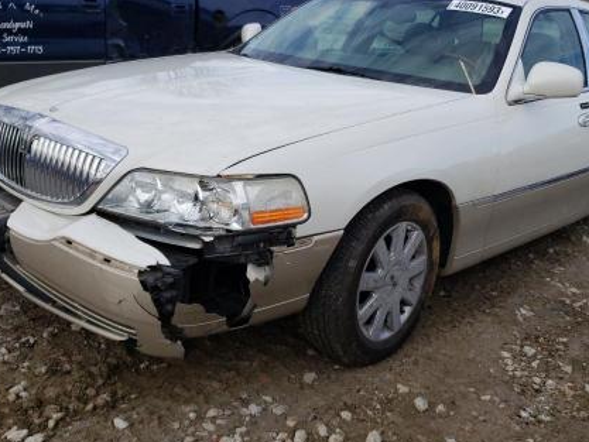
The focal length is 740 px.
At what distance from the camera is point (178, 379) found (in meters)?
3.02

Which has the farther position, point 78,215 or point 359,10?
point 359,10

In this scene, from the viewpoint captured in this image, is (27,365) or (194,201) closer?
(194,201)

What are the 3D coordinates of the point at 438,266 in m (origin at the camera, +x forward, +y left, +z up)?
(3.43, -0.67, -0.21)

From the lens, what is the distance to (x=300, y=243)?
263cm

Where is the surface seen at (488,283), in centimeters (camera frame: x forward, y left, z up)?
(419, -110, -35)

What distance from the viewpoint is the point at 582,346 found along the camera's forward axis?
358cm

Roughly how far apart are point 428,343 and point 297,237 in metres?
1.16

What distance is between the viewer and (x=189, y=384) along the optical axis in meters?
2.99

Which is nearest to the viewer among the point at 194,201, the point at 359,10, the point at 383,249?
the point at 194,201

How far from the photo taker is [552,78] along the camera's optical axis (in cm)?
343

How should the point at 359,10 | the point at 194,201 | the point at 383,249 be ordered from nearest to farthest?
the point at 194,201, the point at 383,249, the point at 359,10

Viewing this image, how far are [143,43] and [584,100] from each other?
388cm

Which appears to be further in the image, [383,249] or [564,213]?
[564,213]

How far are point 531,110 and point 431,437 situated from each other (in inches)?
67.5

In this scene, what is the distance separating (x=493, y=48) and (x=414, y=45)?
0.40 m

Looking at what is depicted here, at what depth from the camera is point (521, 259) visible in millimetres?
4605

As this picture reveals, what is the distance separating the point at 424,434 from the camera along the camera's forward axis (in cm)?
281

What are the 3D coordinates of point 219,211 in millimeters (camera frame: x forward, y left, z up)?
(2485, 249, 33)

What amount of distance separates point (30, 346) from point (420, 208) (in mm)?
1724

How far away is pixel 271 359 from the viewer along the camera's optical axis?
322 cm

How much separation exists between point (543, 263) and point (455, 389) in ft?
5.76

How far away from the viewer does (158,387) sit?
9.69 ft
